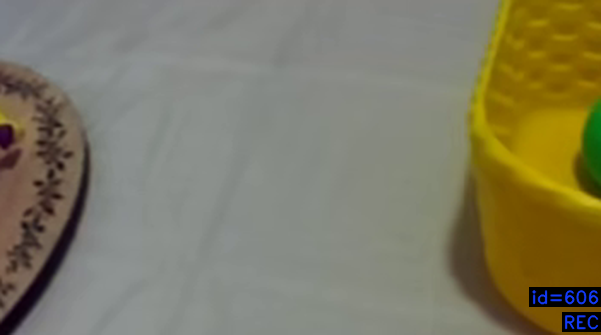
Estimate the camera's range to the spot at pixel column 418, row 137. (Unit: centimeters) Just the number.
40.5
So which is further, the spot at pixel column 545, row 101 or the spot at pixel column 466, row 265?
spot at pixel column 545, row 101
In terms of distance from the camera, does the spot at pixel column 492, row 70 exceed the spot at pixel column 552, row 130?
No
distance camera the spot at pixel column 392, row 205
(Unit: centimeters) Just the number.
36.2
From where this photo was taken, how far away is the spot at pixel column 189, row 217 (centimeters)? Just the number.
35.7
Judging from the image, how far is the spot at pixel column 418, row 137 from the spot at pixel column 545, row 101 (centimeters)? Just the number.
9.3
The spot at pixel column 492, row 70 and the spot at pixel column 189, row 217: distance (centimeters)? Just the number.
17.5
